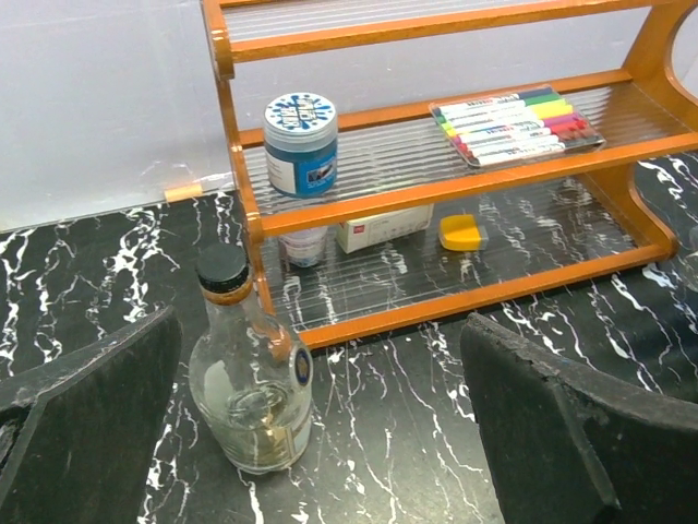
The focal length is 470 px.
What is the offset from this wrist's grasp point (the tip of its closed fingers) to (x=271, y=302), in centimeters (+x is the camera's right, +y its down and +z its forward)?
(-7.4, 2.5, 35.7)

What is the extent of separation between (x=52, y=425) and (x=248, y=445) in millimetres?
302

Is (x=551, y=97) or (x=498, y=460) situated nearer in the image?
(x=498, y=460)

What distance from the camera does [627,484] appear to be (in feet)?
0.23

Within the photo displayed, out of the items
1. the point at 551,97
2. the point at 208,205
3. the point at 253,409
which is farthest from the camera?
the point at 208,205

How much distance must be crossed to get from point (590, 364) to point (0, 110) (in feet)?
2.31

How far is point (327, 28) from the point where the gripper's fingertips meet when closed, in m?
0.28

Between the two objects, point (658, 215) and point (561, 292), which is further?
point (658, 215)

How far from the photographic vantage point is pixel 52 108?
52.5 centimetres

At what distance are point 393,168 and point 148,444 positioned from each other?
383mm

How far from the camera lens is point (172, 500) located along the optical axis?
0.40m

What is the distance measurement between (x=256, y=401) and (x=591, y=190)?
56.8 centimetres

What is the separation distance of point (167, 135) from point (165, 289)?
204 mm

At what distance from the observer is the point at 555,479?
0.09 metres

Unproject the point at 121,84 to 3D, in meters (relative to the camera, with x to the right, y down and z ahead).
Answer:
(-0.264, -0.205, 0.532)

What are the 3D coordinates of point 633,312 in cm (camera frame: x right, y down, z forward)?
(32.3, 5.8, 54.9)

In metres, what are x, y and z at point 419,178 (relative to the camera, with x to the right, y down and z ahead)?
(0.067, -0.080, 0.456)

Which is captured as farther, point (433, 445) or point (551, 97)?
point (551, 97)

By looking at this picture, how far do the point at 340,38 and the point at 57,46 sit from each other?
0.35 m

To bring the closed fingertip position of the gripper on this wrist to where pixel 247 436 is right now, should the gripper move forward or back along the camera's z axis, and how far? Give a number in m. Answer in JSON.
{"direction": "forward", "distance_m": 0.189}

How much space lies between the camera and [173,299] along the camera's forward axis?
53.3cm

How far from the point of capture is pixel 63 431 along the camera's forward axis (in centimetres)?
8.1

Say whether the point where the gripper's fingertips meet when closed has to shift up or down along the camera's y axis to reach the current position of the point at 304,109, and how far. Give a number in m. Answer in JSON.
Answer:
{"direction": "up", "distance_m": 0.147}

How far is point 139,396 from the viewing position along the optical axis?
0.11 meters

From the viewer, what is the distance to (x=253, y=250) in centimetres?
49.4

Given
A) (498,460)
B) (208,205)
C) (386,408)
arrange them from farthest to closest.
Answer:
1. (208,205)
2. (386,408)
3. (498,460)

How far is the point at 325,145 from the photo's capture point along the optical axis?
394mm
